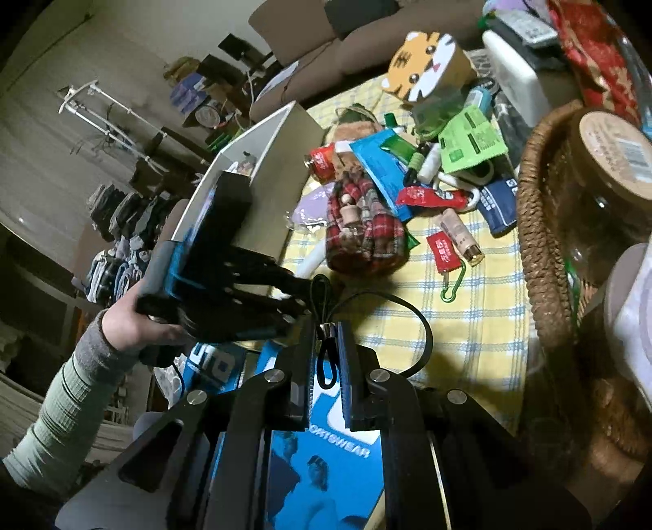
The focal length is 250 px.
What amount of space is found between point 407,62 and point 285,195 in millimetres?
301

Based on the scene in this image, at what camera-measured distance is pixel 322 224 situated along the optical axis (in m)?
0.351

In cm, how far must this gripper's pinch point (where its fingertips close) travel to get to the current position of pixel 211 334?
8.1

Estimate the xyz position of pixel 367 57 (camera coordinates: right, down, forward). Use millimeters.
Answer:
(173, -819, 747)

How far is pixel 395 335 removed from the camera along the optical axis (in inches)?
8.95

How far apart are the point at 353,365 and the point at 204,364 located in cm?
30.5

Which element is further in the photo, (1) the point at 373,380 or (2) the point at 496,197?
(2) the point at 496,197

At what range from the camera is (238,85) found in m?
1.145

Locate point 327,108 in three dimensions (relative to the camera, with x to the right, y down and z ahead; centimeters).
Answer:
(0.8, -37.9, 53.5)

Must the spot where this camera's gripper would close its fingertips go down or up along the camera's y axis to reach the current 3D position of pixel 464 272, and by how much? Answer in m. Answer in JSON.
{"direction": "up", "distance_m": 0.027}

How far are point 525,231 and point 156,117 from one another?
240.5 centimetres

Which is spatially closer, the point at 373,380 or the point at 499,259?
the point at 373,380

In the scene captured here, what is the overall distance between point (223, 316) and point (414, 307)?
16.9 centimetres

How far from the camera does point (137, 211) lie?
1109mm

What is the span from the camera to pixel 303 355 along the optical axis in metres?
0.088

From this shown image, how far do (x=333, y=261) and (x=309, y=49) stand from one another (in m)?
1.609

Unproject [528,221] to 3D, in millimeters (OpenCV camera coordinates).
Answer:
(132, -26, 121)

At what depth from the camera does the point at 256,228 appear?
357 mm

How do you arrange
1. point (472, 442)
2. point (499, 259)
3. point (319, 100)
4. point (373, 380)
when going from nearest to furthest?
point (472, 442), point (373, 380), point (499, 259), point (319, 100)

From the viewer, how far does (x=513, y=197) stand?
18.5 centimetres

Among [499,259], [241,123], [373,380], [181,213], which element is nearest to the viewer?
[373,380]

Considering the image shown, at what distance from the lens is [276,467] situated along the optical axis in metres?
0.168

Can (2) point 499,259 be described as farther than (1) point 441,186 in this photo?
No

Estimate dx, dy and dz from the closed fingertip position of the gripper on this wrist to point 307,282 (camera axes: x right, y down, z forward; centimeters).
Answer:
(-1.8, -1.8, 11.6)

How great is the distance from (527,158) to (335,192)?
0.228m

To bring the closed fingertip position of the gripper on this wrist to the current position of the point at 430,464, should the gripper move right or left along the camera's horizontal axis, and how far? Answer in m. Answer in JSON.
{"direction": "right", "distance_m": 0.022}

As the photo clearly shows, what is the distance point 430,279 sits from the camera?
230 mm
